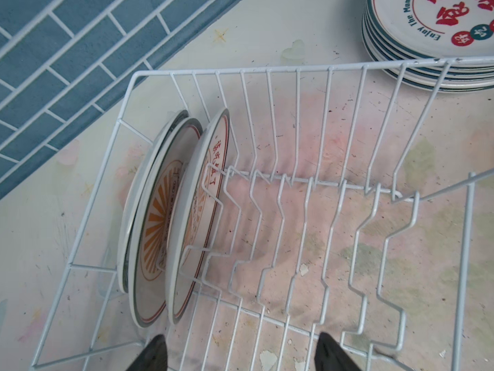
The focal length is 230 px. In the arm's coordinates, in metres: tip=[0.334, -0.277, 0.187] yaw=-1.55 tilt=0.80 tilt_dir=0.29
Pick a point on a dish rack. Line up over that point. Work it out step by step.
Dish rack: at (258, 180)
Spot straight below the gripper: (278, 307)
Gap right in the picture ≈ -0.017 m
Gap up in the picture ≈ 0.146 m
Picture right, in the arm's axes = (cos(yaw), sin(yaw)) = (cos(-1.55), sin(-1.55)) = (0.021, -1.000)
Picture up, in the arm's axes = (-sin(yaw), cos(yaw)) = (1.000, 0.021)
Move = gap right × picture right + gap up × picture up = -0.017 × (0.021, -1.000) + 0.146 × (1.000, 0.021) = (0.146, 0.020) m
Goal = tip + move = (0.334, -0.277) + (0.146, 0.020) = (0.480, -0.257) m
Length of the move = √(0.146² + 0.020²) = 0.147 m
Lined up already (within 0.02 m)? 0.147 ≥ 0.02, so no
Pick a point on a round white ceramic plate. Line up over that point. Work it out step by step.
Round white ceramic plate: at (137, 184)
Spot straight below the gripper: (278, 307)
Gap right in the picture ≈ -0.091 m
Gap up in the picture ≈ 0.094 m
Picture right, in the arm's axes = (cos(yaw), sin(yaw)) = (cos(-1.55), sin(-1.55)) = (0.021, -1.000)
Picture up, in the arm's axes = (-sin(yaw), cos(yaw)) = (1.000, 0.021)
Move = gap right × picture right + gap up × picture up = -0.091 × (0.021, -1.000) + 0.094 × (1.000, 0.021) = (0.092, 0.093) m
Goal = tip + move = (0.334, -0.277) + (0.092, 0.093) = (0.426, -0.184) m
Length of the move = √(0.092² + 0.093²) = 0.131 m
Lined up already (within 0.02 m)? 0.131 ≥ 0.02, so no
